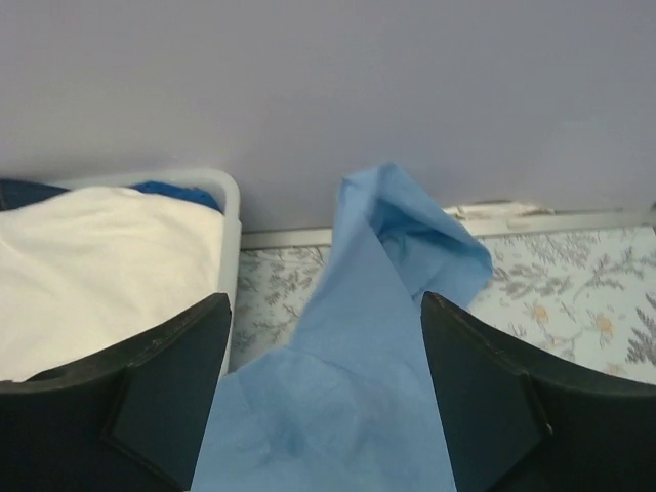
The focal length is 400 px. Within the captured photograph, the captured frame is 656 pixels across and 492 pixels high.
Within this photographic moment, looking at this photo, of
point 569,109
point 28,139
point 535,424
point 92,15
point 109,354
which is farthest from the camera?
point 28,139

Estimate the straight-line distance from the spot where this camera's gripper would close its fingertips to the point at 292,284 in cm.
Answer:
31.3

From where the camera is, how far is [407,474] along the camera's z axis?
1.036 feet

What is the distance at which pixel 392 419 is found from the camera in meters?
0.327

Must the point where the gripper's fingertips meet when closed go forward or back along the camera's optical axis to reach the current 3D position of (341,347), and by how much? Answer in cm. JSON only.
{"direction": "forward", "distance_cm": 18.8}

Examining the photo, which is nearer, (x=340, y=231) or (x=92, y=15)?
(x=92, y=15)

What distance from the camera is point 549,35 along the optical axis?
10.14 inches

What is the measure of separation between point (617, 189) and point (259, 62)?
38.5cm

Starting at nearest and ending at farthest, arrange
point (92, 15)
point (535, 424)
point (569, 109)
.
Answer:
point (535, 424) → point (92, 15) → point (569, 109)

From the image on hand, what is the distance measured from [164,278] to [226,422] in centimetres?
14.0

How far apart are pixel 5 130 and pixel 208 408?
0.381 m

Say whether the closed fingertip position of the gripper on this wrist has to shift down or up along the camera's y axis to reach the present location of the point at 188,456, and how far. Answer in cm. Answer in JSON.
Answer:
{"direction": "down", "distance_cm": 3.6}

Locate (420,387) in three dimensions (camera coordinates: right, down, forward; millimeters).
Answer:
(79, 117, 342)

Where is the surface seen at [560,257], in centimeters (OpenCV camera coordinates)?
(24.2, 0.8, 41.8)

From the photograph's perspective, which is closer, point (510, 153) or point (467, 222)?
point (510, 153)

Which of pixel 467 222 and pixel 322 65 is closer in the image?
pixel 322 65

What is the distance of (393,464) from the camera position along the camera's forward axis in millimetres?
316

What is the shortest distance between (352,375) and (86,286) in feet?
0.878

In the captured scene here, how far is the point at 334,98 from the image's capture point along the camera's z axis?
31.6 centimetres

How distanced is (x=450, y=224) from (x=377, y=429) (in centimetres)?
19.7

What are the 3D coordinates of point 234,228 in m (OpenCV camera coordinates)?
(-0.089, -0.021, 0.380)

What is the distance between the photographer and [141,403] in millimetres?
81

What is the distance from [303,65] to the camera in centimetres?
28.6

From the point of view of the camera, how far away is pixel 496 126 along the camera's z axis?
1.117 feet

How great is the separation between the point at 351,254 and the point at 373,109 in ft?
0.417

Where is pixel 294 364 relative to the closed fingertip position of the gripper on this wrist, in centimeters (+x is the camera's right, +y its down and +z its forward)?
(-2.5, 7.1, 16.8)

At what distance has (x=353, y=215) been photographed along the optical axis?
380 millimetres
